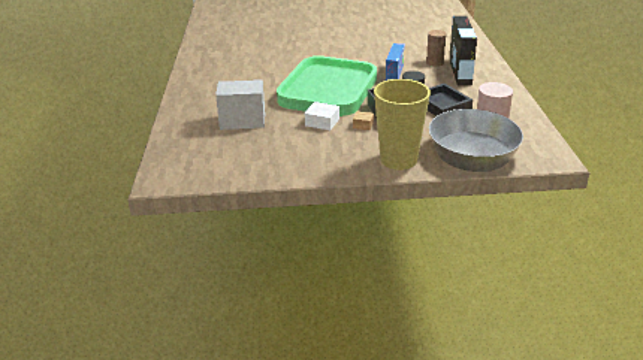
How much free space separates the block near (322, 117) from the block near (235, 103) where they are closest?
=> 0.064 metres
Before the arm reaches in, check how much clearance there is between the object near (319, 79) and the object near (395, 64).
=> 0.018 metres
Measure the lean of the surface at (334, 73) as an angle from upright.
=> 89 deg
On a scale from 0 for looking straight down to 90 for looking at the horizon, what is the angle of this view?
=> 55 deg
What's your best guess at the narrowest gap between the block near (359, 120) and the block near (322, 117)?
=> 0.028 metres
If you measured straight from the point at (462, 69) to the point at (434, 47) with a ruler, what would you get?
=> 0.091 metres
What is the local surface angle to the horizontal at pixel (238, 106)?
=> 90 deg
